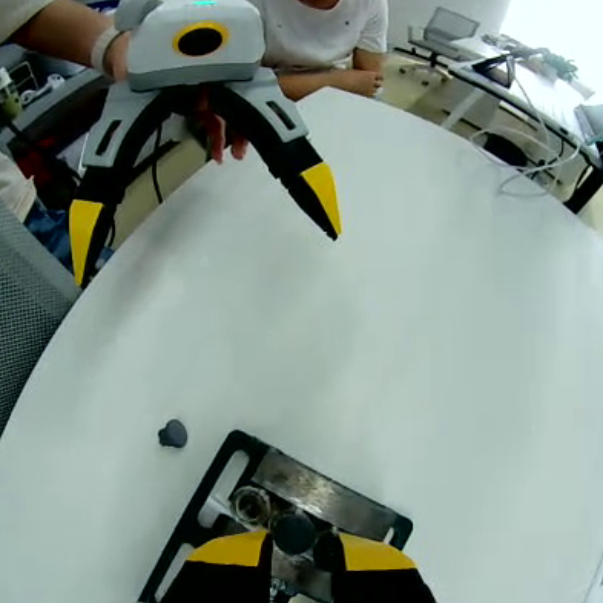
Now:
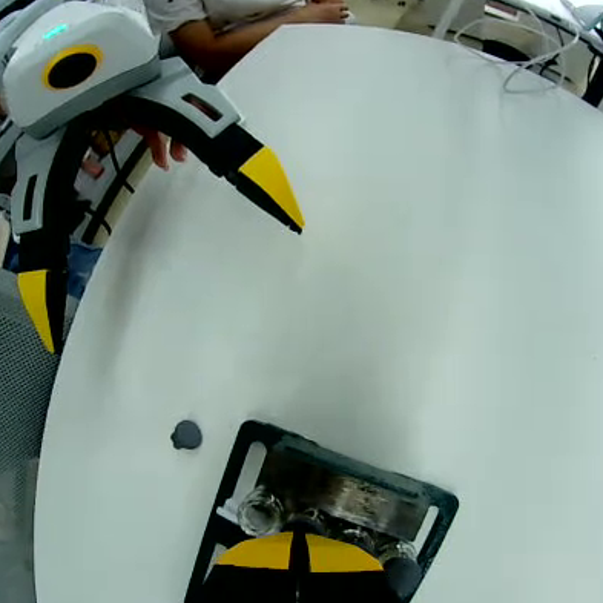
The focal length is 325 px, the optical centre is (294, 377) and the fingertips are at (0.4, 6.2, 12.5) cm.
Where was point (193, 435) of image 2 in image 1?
[181, 434]
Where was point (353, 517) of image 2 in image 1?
[333, 520]
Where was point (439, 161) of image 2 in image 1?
[435, 241]
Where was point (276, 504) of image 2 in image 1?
[268, 502]
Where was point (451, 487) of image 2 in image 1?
[407, 511]
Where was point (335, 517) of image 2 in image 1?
[318, 518]
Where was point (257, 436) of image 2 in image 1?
[241, 445]
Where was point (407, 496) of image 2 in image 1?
[379, 506]
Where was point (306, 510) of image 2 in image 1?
[290, 510]
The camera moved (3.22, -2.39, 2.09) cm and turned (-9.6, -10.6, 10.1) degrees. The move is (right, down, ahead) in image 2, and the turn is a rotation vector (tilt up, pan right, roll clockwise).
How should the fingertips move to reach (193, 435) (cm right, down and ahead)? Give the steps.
Match in image 1: (181, 434)
Lens distortion: small
With the camera's turn undone = (181, 434) rotated by (9.6, 10.6, -10.1) degrees = (253, 390)
Shift in x = 253 - 193 = 60 px
Pixels from centre = 253 - 294 = -41 px
Depth = (focal length * move right - pixels from centre * move ahead) / shift = (325 * 3.22 - (-41) * 2.09) / 60 = (1046.5 - (-85.69)) / 60 = 1132.19 / 60 = 18.9 cm
Right of the camera ≈ -6.2 cm
Down from the camera ≈ 3.5 cm
Offset = (right, down, depth) - fingertips = (-6.2, 3.5, 18.9) - (0.4, 6.2, 12.5) = (-6.6, -2.7, 6.4) cm
Is that point where the fingertips would close? no
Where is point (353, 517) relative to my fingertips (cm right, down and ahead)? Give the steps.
Match in image 1: (333, 520)
Lens distortion: significant, but it mostly cancels in the depth
With the camera's turn undone = (333, 520) rotated by (9.6, 10.6, -10.1) degrees = (412, 450)
Shift in y = 450 - 517 = -67 px
Pixels from centre = 450 - 377 = 73 px
Depth = (focal length * move down - pixels from centre * move ahead) / shift = (325 * (-2.39) - 73 * 2.09) / (-67) = (-776.75 - 152.57) / (-67) = -929.32 / (-67) = 13.9 cm
Right of the camera ≈ 2.7 cm
Down from the camera ≈ 6.5 cm
Offset = (right, down, depth) - fingertips = (2.7, 6.5, 13.9) - (0.4, 6.2, 12.5) = (2.3, 0.3, 1.4) cm
Is that point where the fingertips would close? maybe
